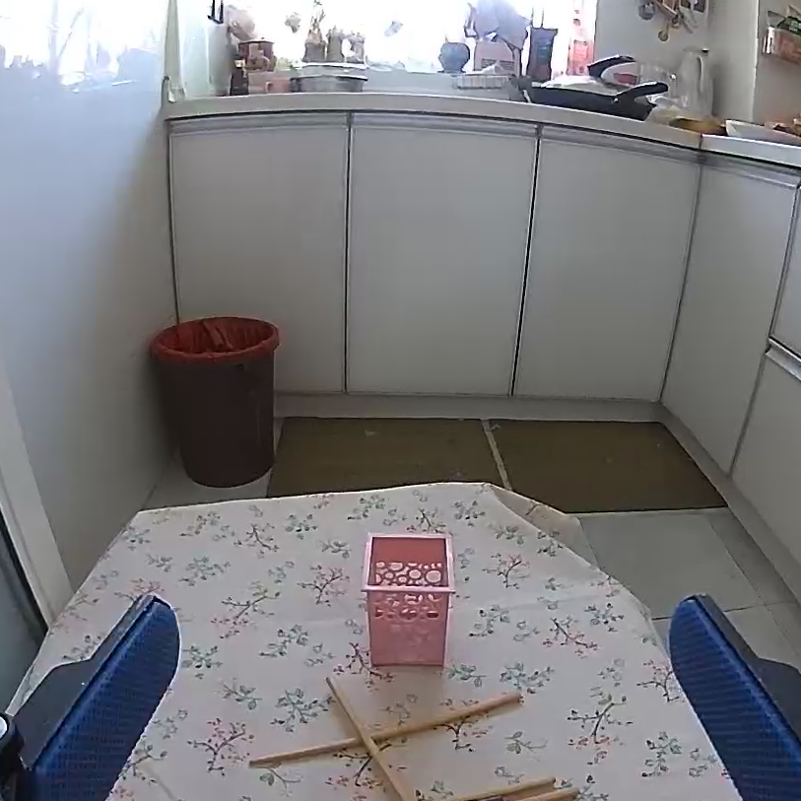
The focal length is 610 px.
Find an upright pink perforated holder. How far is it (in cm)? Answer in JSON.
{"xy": [409, 598], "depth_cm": 49.1}
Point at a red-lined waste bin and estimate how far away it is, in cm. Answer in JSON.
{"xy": [217, 403], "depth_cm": 112.3}
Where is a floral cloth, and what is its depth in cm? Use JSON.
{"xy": [192, 579], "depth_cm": 61.0}
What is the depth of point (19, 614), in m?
0.501
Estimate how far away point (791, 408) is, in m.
0.966
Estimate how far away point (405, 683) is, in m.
0.513
